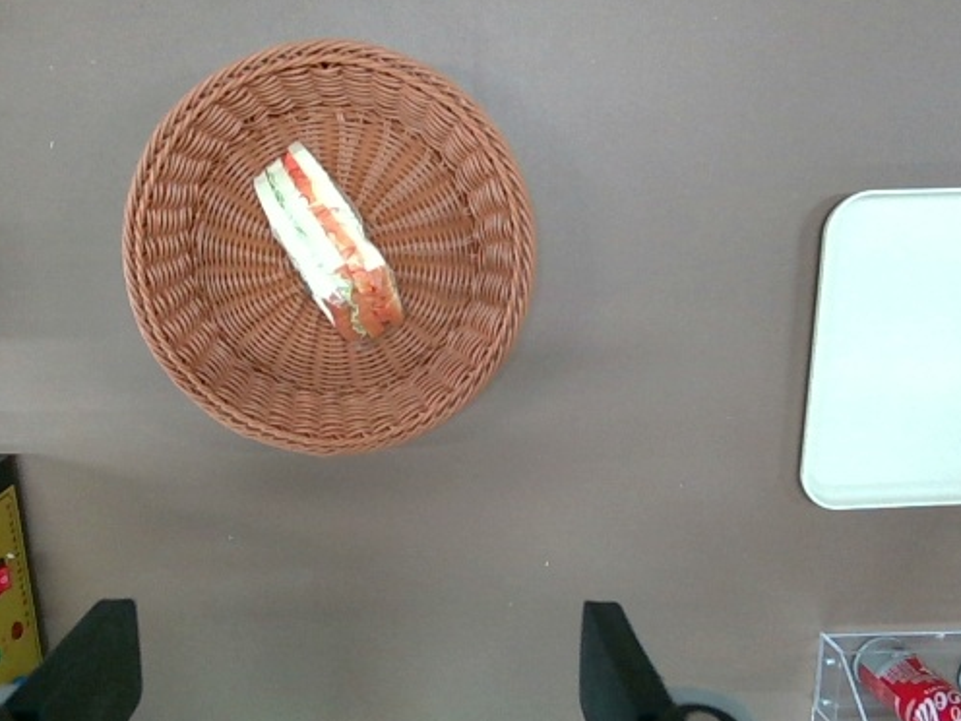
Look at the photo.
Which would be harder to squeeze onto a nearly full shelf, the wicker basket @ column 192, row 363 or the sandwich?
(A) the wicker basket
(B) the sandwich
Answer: (A) the wicker basket
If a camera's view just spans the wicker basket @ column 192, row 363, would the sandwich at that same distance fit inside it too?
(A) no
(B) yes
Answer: (B) yes
